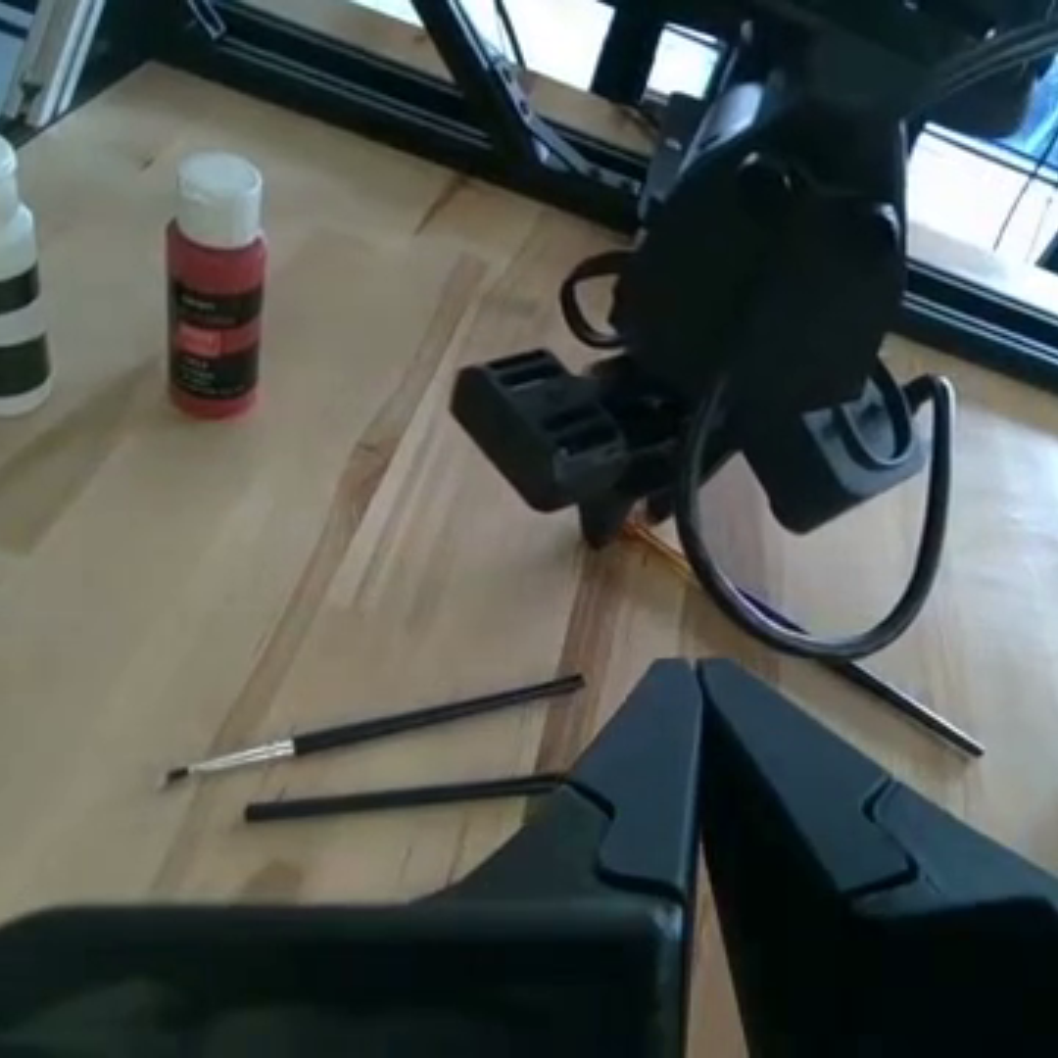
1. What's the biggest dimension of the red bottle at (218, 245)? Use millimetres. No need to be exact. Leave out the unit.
100
